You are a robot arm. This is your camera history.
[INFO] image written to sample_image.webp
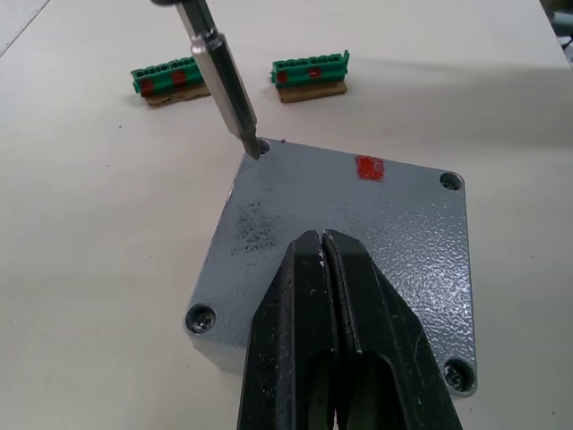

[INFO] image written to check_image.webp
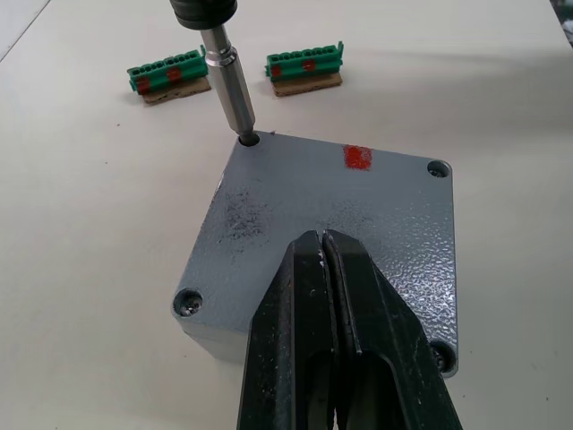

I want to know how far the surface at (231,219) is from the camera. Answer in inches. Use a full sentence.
The z-distance from the camera to the surface at (231,219) is 4 inches.
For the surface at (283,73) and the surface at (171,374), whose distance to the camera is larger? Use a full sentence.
Measured from the camera, the farther of the surface at (283,73) and the surface at (171,374) is the surface at (283,73).
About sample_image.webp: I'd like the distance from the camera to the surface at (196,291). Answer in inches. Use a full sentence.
The distance from the camera to the surface at (196,291) is 4 inches.
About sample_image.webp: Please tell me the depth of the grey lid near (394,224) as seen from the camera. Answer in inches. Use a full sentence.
The grey lid near (394,224) is at a depth of 4 inches.
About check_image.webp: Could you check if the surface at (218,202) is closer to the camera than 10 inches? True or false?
True.
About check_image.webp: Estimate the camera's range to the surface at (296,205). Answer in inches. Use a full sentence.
The distance from the camera to the surface at (296,205) is 4 inches.
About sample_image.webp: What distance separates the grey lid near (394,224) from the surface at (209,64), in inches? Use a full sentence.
As the crow flies, the grey lid near (394,224) to the surface at (209,64) is 3 inches.
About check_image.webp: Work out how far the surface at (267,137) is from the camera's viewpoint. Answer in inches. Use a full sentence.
The range from the camera to the surface at (267,137) is 5 inches.
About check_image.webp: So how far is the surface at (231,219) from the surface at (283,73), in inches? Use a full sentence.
The surface at (231,219) and the surface at (283,73) sit about 5 inches from each other.
